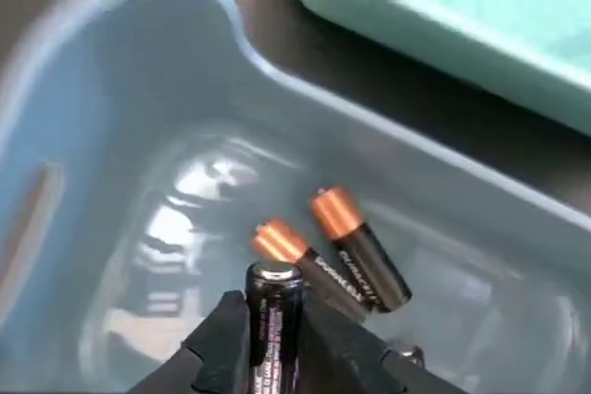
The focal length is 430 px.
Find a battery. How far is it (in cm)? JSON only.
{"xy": [362, 253], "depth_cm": 14.9}
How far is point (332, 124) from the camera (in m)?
0.120
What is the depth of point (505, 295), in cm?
15.8
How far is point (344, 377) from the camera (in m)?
0.070
